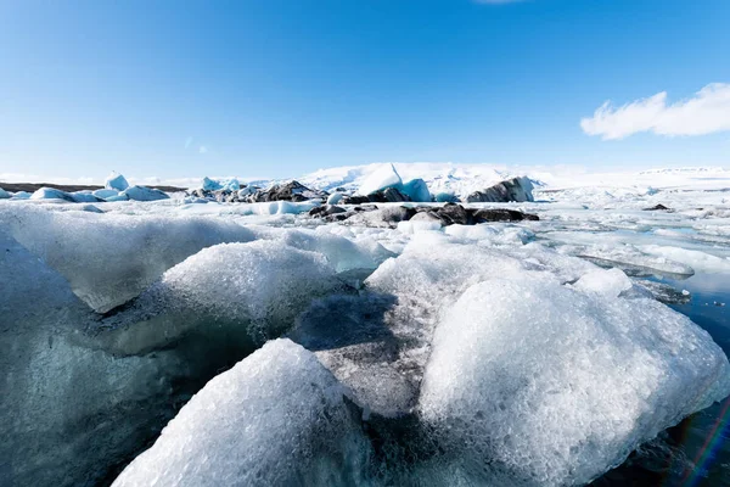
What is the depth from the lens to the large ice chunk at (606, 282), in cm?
221.3
